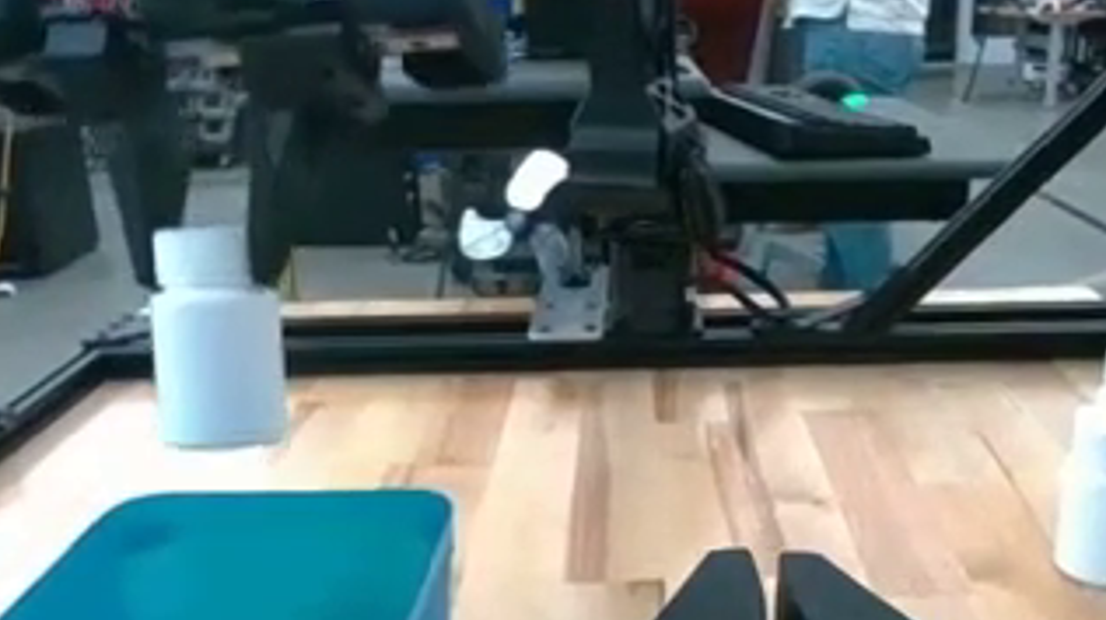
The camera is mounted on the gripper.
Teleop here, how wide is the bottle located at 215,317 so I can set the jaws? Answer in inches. Close to 1.5 inches.
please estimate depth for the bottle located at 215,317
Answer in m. It's 0.348 metres away.
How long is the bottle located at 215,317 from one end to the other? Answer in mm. It's 68 millimetres long.
